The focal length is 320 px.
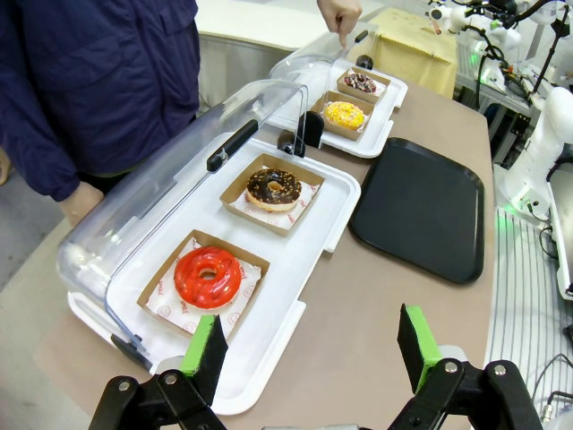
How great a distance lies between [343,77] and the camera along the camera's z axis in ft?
2.873

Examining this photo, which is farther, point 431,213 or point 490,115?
point 490,115

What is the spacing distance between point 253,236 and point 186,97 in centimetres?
33.0

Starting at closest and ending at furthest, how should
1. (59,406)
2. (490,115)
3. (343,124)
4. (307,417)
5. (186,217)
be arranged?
1. (307,417)
2. (186,217)
3. (343,124)
4. (59,406)
5. (490,115)

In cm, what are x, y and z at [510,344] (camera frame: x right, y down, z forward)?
(49.1, 27.3, 55.4)

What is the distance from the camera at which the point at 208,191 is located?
1.865 feet

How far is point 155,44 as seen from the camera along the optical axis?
49.0 cm

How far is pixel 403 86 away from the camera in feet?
2.909

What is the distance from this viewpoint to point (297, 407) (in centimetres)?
35.6

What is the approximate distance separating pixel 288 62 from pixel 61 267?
0.595 m

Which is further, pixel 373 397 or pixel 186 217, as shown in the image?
pixel 186 217

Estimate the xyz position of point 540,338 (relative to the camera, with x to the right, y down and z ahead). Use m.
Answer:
(0.599, 0.279, 0.561)

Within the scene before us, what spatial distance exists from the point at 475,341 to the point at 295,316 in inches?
11.58

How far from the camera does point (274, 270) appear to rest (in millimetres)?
479

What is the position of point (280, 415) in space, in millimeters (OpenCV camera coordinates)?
(-7, 238, 347)

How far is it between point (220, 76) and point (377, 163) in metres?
1.013

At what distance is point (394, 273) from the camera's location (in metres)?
0.499

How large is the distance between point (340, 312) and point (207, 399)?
14.36 inches

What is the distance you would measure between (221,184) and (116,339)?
0.333 m

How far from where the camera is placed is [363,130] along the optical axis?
0.726m

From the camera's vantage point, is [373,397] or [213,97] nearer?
[373,397]

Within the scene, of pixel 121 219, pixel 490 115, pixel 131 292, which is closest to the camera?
pixel 121 219

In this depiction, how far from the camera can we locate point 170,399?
84mm
